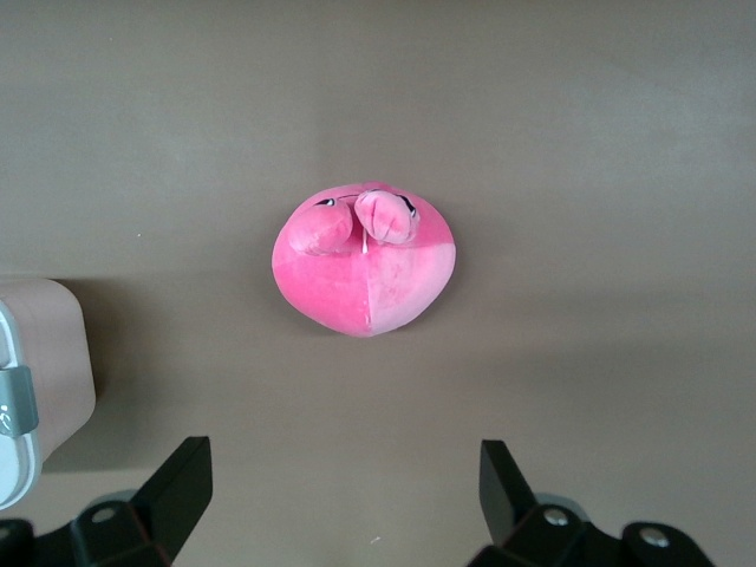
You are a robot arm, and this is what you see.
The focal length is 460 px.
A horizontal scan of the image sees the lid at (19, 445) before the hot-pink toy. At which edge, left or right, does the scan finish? right
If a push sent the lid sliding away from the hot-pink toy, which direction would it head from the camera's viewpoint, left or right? left
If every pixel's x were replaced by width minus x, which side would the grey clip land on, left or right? right
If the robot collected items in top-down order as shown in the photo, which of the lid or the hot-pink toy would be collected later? the lid
